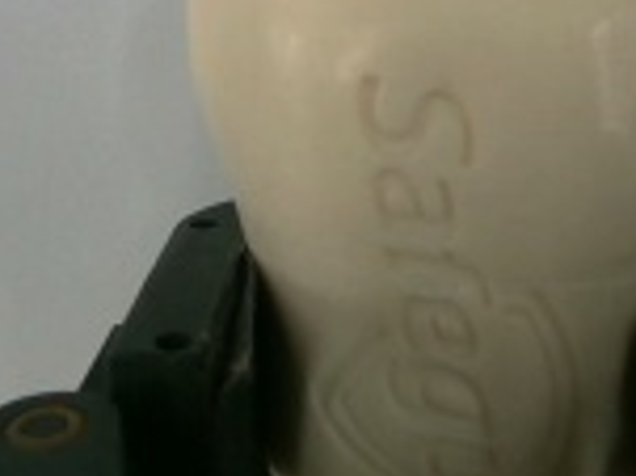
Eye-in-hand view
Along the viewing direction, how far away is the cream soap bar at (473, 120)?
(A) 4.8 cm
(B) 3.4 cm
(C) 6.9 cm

C

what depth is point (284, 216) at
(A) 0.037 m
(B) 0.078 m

B

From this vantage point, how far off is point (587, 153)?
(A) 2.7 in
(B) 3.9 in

A

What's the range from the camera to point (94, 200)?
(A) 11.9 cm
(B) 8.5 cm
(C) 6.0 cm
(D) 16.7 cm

A

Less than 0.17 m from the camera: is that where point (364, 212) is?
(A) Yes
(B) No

A

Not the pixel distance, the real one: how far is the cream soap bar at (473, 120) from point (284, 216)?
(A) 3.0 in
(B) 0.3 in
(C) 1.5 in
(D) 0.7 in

D

